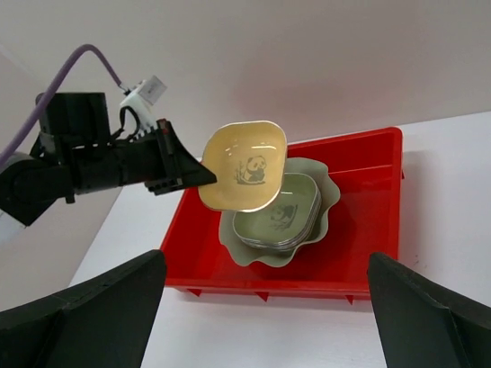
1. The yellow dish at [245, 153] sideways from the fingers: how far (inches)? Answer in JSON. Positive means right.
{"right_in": -2}
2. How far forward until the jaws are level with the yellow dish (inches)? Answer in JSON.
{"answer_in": 14}
